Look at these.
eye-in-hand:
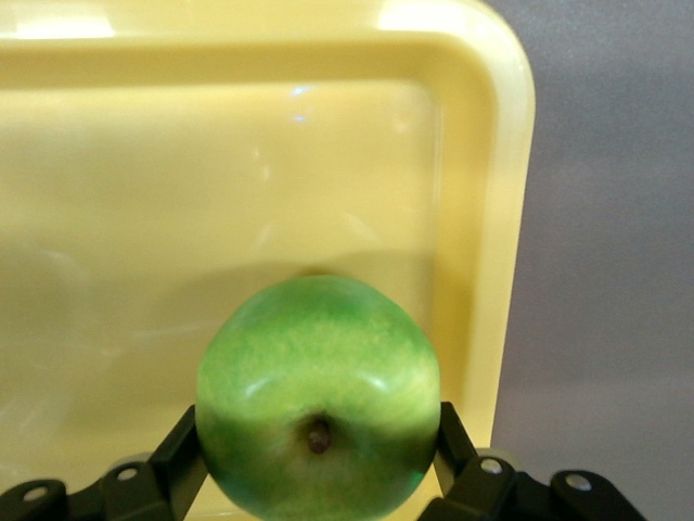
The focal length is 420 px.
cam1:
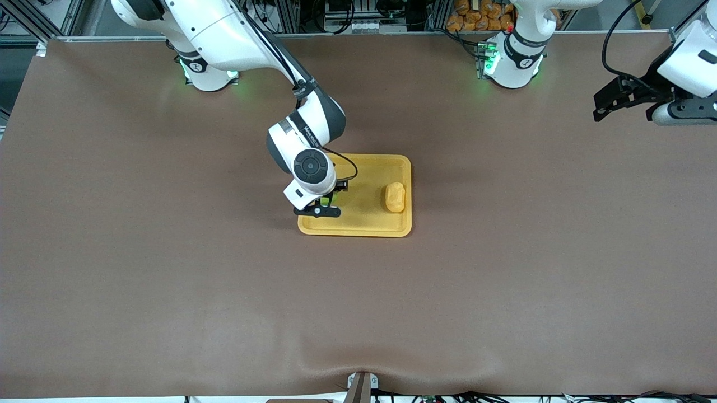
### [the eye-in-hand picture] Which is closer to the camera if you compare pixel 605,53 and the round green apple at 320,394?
the round green apple at 320,394

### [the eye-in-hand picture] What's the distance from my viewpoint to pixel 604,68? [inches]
6.1 inches

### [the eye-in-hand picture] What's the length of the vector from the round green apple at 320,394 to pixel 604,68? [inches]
6.1 inches

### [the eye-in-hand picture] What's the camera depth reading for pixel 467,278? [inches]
6.1 inches

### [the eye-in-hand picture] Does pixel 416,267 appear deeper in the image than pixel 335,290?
yes

